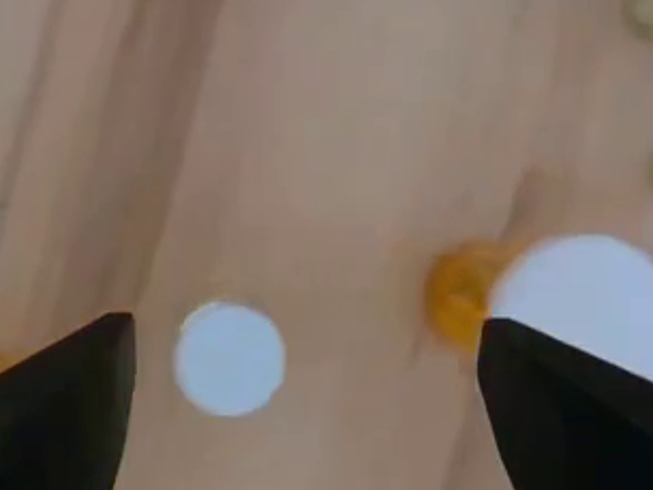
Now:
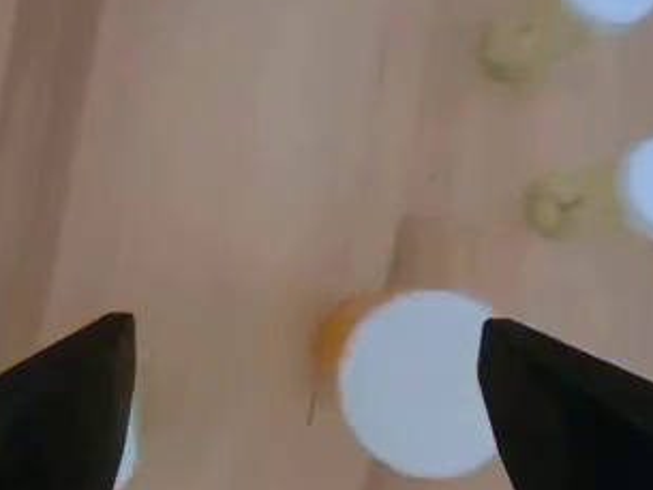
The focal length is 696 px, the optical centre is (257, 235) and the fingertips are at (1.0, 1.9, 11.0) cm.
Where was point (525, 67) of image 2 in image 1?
out of view
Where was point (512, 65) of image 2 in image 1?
out of view
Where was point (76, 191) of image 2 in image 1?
[203, 112]
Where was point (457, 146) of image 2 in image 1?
[591, 103]
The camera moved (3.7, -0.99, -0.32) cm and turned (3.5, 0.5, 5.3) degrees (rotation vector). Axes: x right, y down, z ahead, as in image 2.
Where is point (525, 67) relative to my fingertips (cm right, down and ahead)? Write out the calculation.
Match in image 1: out of view, so can't triangulate
Depth by eye ~ 23.7 cm
Right of the camera = (x - centre x) * depth / focal length = (525 - 257) * 23.7 / 696 = 9.1 cm
Down from the camera = (y - centre y) * depth / focal length = (67 - 235) * 23.7 / 696 = -5.7 cm
From the fingertips = (right, down, depth) - fingertips = (9.1, -5.7, 23.7) - (1.0, 1.9, 11.0) = (8.1, -7.6, 12.7) cm
Would closing now pinch that exact spot? no
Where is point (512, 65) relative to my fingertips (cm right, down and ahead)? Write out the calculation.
Match in image 1: out of view, so can't triangulate
Depth by eye ~ 23.6 cm
Right of the camera = (x - centre x) * depth / focal length = (512 - 257) * 23.6 / 696 = 8.6 cm
Down from the camera = (y - centre y) * depth / focal length = (65 - 235) * 23.6 / 696 = -5.8 cm
From the fingertips = (right, down, depth) - fingertips = (8.6, -5.8, 23.6) - (1.0, 1.9, 11.0) = (7.6, -7.7, 12.6) cm
Would closing now pinch that exact spot? no
